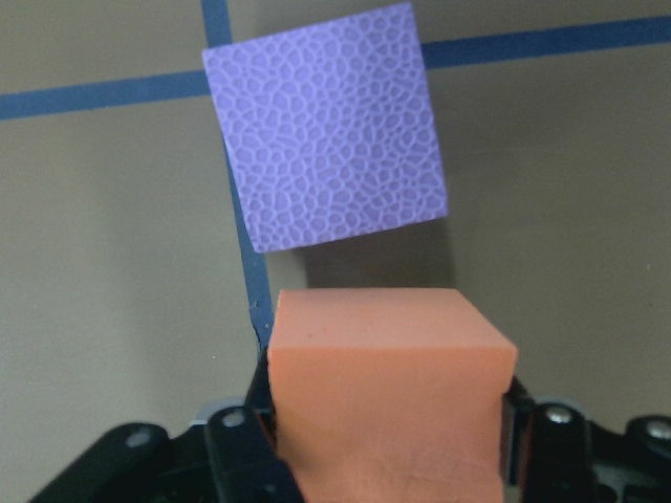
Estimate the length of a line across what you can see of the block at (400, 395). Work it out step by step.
True span ≈ 5.6 cm
Edge pixels: (273, 395), (501, 395)
Apparent span = 501 - 273 = 228 px
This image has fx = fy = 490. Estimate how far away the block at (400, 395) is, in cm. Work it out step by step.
Distance = focal length · true span / apparent span = 490 · 5.6 / 228 = 12.0 cm
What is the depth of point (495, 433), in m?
0.12
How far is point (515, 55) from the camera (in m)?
0.19
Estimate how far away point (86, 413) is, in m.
0.23
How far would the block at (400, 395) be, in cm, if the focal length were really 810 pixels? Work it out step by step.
Distance = focal length · true span / apparent span = 810 · 5.6 / 228 = 19.9 cm
